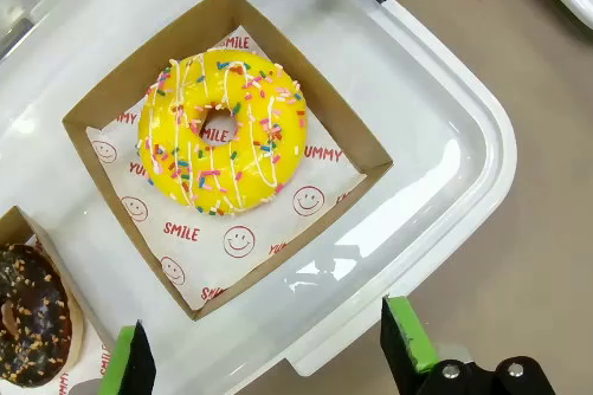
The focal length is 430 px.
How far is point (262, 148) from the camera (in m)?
0.211
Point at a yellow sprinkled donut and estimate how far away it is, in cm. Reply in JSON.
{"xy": [220, 180], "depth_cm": 21.4}
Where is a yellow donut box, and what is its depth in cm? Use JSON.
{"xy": [205, 24], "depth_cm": 24.6}
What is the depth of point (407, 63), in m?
0.231
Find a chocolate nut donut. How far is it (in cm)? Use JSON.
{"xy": [26, 319], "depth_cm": 21.5}
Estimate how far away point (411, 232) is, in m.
0.221
